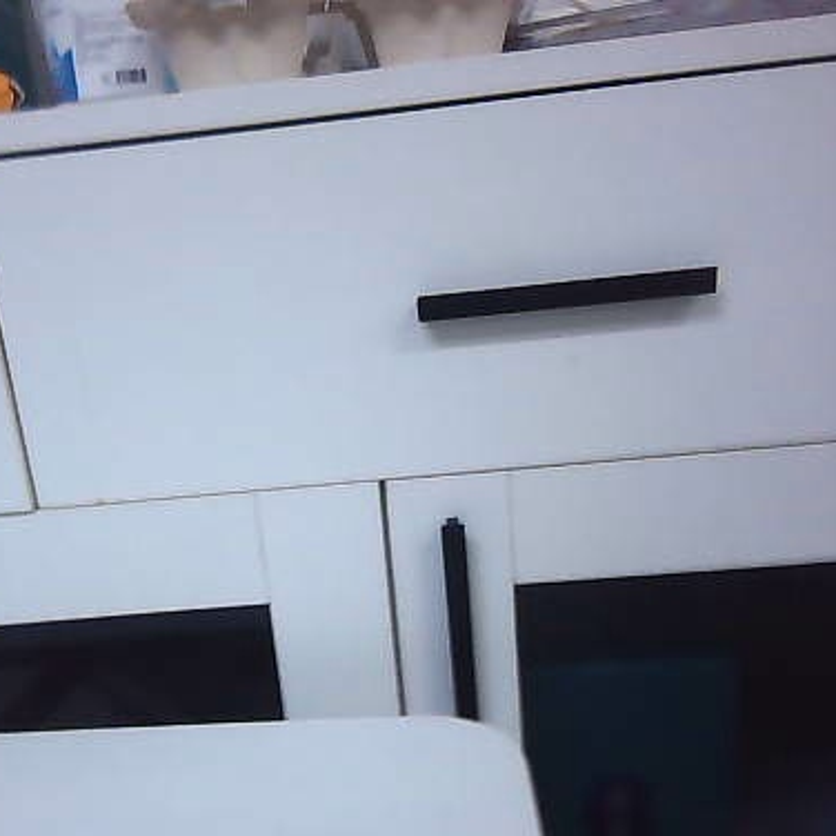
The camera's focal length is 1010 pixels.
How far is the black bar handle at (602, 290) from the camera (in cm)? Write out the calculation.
Physical span ≈ 14.8 cm
Edge pixels: (418, 309), (716, 279)
Span in the image = sqrt((716 - 418)^2 + (309 - 279)^2) = 300 px
Distance = focal length * physical span / span in the image = 1010 * 14.8 / 300 = 49.8 cm
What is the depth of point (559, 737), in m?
0.644
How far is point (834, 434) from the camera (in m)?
0.540
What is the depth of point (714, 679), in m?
0.624
